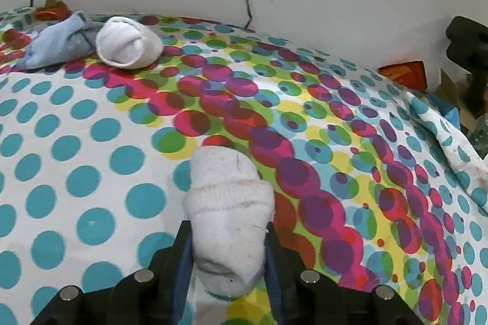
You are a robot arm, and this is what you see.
Looking through the camera, the white sock at (x=229, y=205) is about 10.7 centimetres away.
Edge to edge, the white sock at (x=229, y=205) spans 3.4 centimetres.
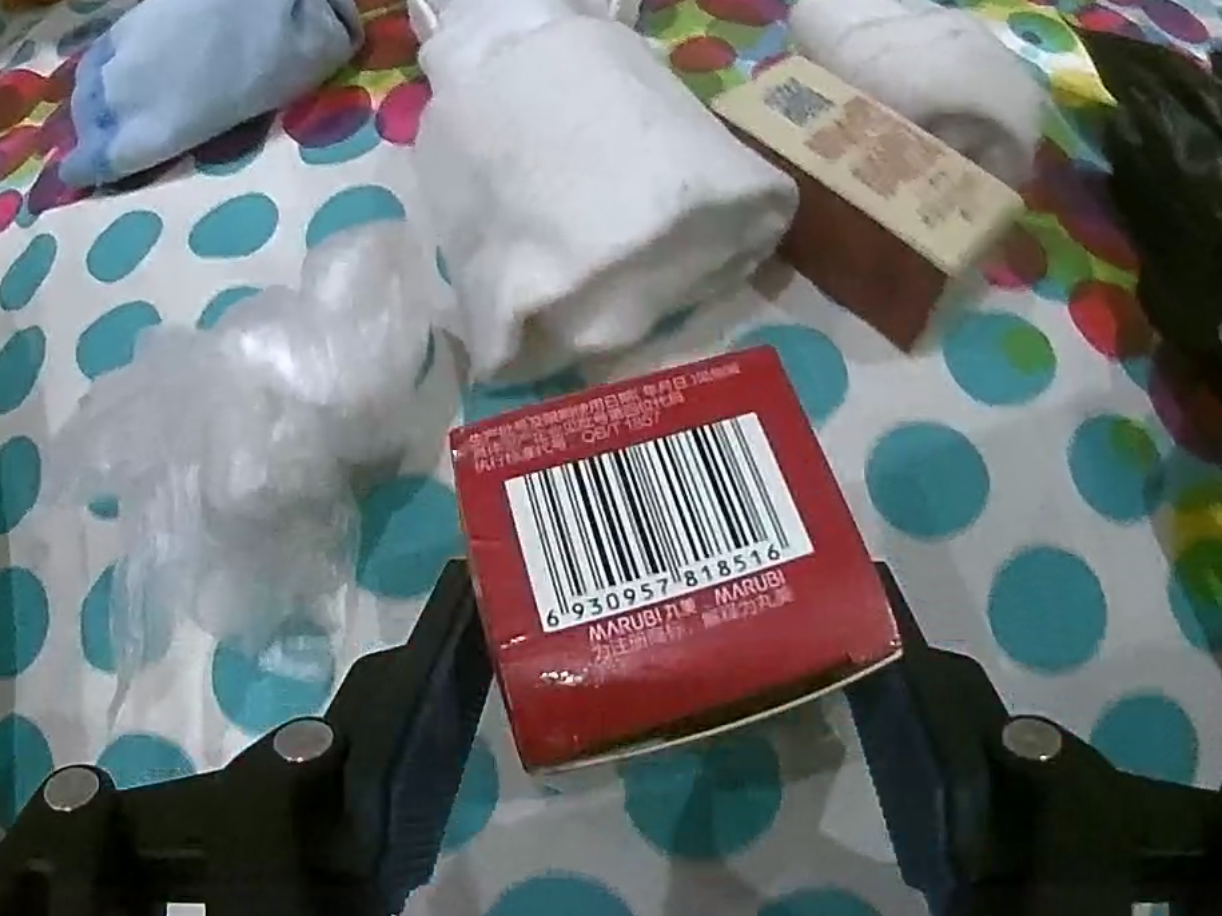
Looking through the camera, the red box is about 9.0 centimetres away.
Edge to edge, the red box spans 4.3 centimetres.
